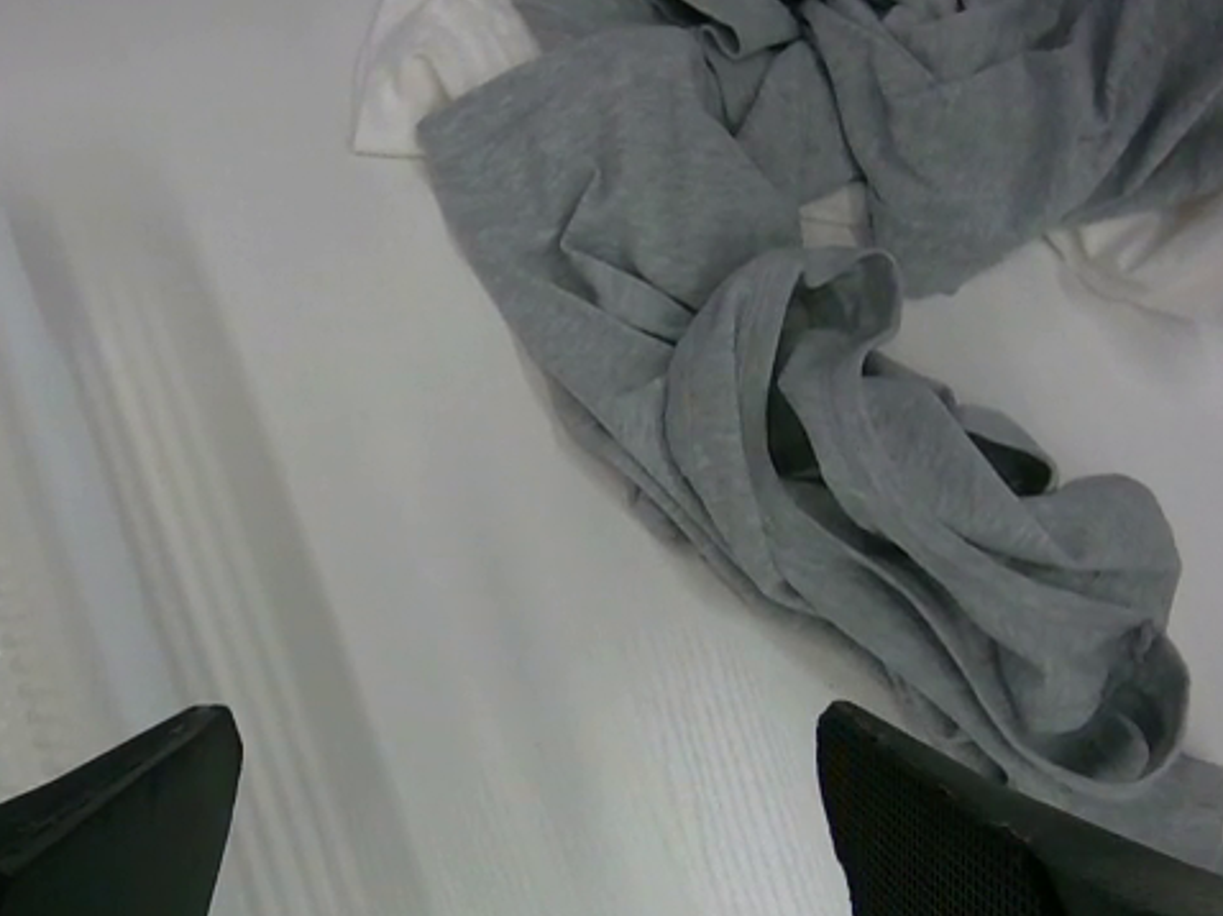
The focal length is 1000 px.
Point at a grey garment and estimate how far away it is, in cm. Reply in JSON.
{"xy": [712, 362], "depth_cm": 35.9}
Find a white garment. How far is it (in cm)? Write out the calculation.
Pixel: (443, 37)
Endpoints: (356, 70), (505, 70)
Size in pixels = 505 - 356 = 149 px
Physical size ≈ 6.4 cm
Depth = focal length × physical size / size in pixels = 1000 × 6.4 / 149 = 43.0 cm
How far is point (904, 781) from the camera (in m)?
0.12
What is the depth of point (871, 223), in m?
0.43
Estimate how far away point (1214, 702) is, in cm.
42.5
